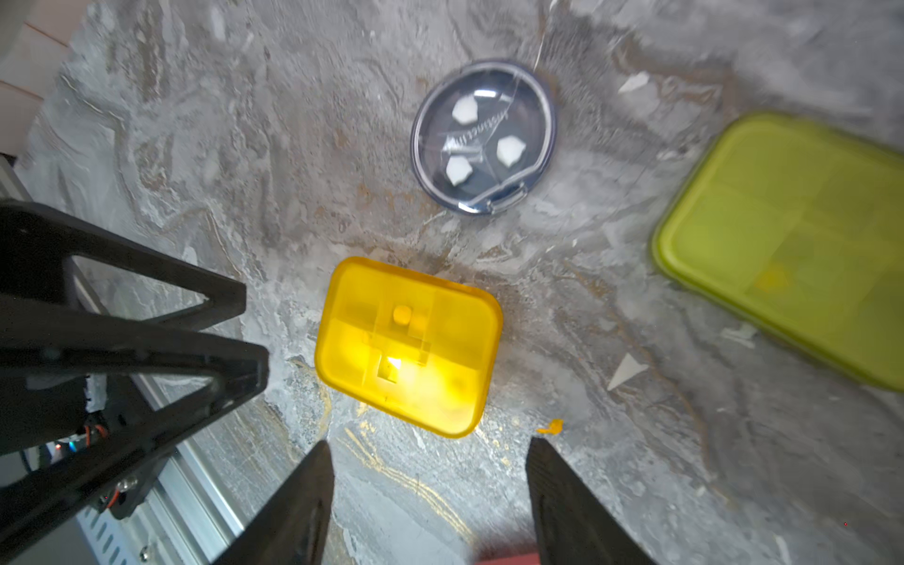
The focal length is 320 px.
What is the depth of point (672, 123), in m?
0.15
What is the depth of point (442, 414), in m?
0.15
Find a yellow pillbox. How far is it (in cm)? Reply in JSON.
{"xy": [408, 345], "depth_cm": 15.9}
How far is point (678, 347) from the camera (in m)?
0.14
